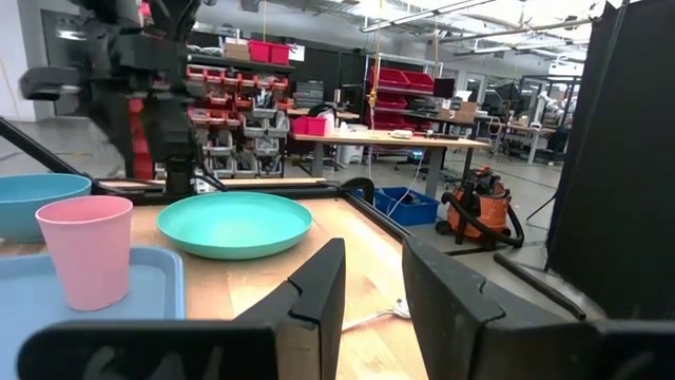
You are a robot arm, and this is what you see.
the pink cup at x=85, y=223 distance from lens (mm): 328
